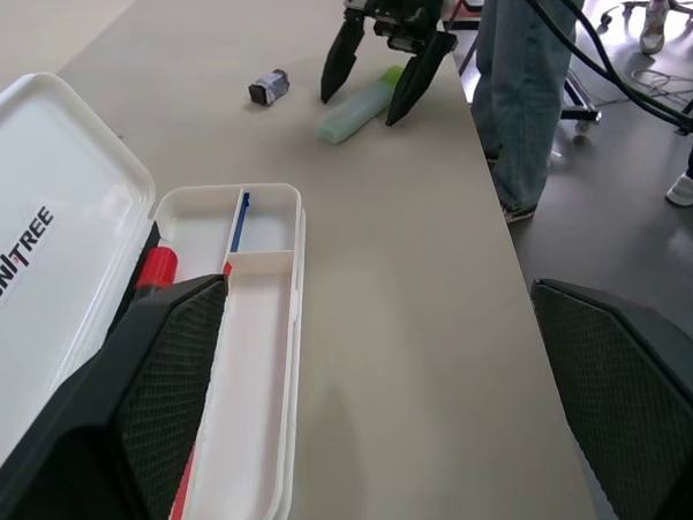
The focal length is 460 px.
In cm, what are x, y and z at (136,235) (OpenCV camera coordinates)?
(-11.1, -1.3, 24.0)

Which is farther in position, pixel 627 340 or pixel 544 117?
pixel 544 117

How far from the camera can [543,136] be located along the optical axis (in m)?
1.046

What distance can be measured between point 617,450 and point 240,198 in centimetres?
22.9

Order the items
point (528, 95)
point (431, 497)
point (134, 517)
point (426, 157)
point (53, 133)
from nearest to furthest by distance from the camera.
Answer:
point (134, 517)
point (431, 497)
point (53, 133)
point (426, 157)
point (528, 95)

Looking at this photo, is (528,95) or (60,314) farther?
(528,95)

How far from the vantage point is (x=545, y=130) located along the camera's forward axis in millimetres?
1034

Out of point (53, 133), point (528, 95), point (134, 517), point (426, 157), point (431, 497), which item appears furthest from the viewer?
point (528, 95)

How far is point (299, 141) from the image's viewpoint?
333mm

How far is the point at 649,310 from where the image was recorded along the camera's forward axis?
0.074 m

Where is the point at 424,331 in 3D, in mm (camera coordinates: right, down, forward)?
(38, 35, 221)

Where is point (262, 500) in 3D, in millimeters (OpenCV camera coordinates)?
(-31, 89, 167)

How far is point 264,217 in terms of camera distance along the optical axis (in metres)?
0.273

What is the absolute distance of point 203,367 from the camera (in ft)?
0.288

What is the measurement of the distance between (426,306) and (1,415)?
0.180m

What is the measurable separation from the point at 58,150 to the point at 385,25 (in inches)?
9.51

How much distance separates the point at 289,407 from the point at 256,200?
137 millimetres

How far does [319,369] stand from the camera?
208mm

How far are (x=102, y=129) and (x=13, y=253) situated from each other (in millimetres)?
90

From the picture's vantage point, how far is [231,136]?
0.333 m

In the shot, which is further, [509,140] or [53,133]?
[509,140]

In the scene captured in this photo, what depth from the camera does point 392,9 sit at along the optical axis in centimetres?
32.4

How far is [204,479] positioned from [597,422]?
14.8cm
